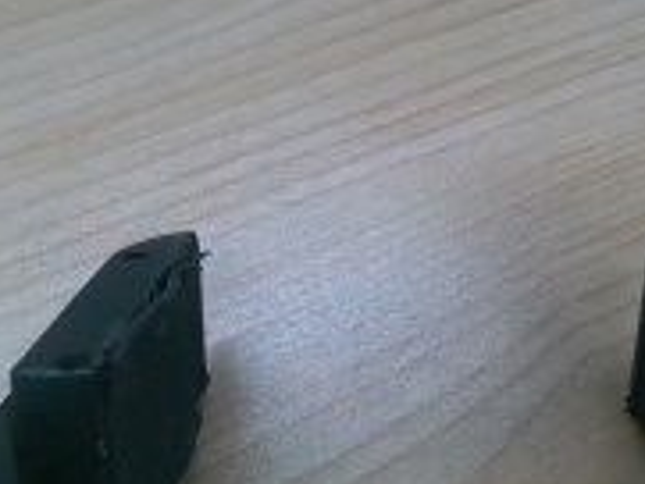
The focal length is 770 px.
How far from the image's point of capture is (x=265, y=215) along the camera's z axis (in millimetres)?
121

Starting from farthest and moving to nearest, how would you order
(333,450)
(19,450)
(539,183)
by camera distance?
1. (539,183)
2. (333,450)
3. (19,450)

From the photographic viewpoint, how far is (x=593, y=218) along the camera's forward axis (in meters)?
0.12

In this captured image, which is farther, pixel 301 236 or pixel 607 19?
pixel 607 19

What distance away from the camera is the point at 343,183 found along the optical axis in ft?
0.41

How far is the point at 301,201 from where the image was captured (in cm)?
12.2

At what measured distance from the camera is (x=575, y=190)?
122 mm

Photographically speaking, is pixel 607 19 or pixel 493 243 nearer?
pixel 493 243

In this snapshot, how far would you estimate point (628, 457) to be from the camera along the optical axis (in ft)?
0.33

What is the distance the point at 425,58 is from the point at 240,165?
3.9 cm

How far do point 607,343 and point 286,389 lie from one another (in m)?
0.05

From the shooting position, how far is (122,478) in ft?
0.23

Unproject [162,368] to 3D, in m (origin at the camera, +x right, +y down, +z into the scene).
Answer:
(-0.016, 0.013, 0.078)

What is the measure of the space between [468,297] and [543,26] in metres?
0.06

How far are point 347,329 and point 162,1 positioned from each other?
7.4cm

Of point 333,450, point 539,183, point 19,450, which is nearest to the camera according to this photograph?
point 19,450

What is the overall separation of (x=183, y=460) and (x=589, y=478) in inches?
2.07

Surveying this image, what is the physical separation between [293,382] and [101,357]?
0.04 meters

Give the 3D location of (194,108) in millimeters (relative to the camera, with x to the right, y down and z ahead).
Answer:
(-22, -23, 132)

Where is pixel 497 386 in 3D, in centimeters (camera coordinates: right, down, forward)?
(2.4, 2.0, 10.7)

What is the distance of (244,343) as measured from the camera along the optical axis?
0.11m

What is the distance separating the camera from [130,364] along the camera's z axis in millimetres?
70

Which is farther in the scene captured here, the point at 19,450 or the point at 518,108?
the point at 518,108
